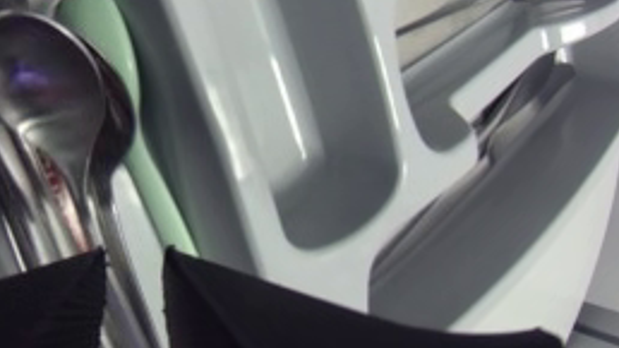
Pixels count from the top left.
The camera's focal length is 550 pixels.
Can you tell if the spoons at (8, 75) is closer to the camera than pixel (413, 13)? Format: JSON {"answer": true}
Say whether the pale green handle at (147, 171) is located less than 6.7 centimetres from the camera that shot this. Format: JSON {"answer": false}
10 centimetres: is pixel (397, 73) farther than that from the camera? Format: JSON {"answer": true}
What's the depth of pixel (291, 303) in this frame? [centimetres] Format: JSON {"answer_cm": 7.2}
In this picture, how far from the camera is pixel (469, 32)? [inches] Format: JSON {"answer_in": 9.4}
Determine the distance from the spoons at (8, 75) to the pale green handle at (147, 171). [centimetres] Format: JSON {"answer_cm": 4.6}
